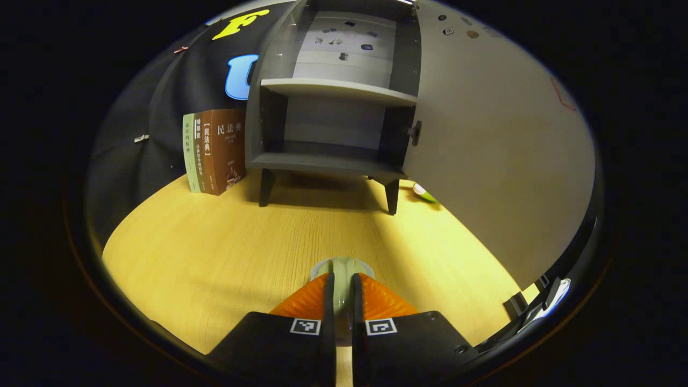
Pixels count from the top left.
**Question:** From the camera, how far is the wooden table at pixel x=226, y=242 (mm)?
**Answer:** 255 millimeters or so.

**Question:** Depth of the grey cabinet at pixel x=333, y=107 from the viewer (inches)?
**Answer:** I'd say 20.0 inches.

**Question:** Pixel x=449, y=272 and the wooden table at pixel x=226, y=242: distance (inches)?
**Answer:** Straight line: 16.9 inches.

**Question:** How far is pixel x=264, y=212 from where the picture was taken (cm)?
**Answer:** That's 36.0 centimeters.

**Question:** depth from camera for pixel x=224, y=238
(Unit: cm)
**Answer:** Estimated at 26.3 centimeters.

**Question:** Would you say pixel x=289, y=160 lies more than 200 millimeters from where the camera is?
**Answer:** yes

